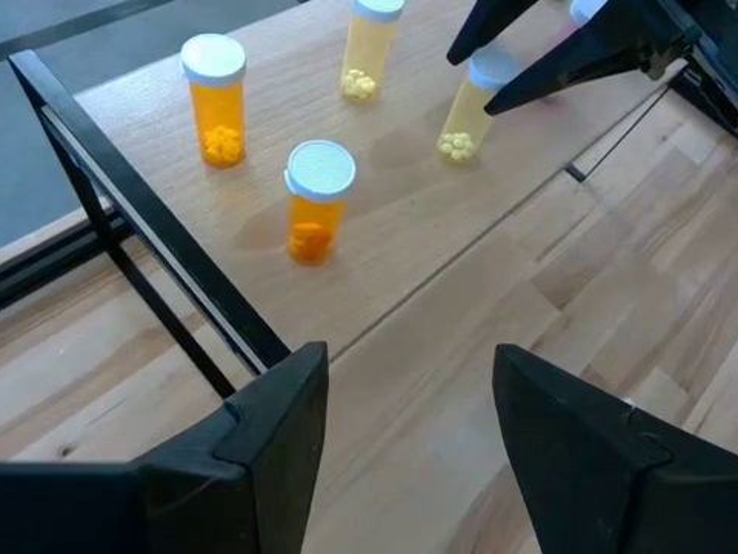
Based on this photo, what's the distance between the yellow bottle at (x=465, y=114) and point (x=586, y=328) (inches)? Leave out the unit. 10.0
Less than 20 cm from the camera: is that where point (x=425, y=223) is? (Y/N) N
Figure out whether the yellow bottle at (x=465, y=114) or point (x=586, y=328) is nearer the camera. yellow bottle at (x=465, y=114)
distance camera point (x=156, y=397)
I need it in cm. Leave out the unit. 33.9
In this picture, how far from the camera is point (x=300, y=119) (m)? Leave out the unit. 0.280
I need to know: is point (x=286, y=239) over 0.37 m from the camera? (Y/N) N
